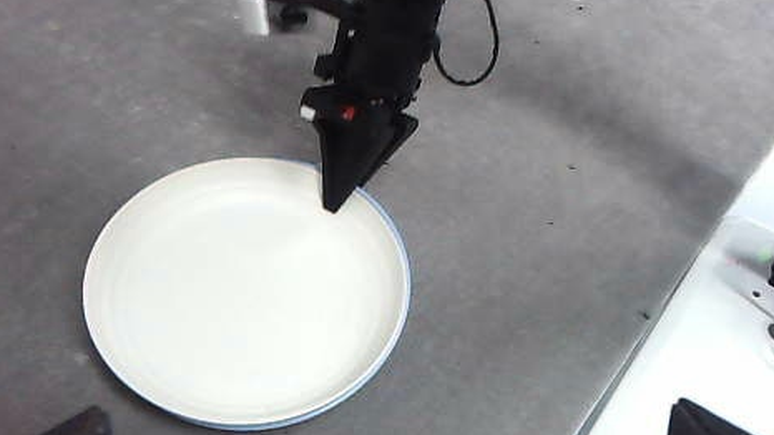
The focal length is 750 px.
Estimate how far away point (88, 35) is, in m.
0.738
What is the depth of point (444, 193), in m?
0.637
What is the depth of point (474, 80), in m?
0.744
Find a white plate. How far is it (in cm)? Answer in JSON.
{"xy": [244, 304], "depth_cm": 54.0}
